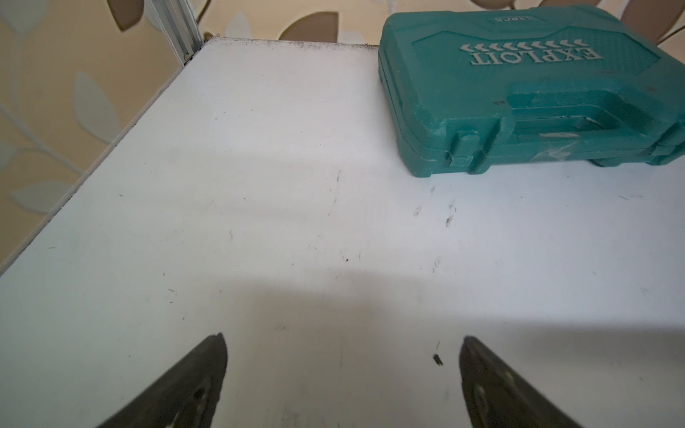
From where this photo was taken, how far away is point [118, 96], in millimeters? About 266 millimeters
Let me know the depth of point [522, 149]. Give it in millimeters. About 180 millimeters
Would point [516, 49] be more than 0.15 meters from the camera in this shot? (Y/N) Y
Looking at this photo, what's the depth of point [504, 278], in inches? About 6.3 inches
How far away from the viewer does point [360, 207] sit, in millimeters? About 194 millimeters
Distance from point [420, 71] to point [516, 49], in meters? About 0.098 meters
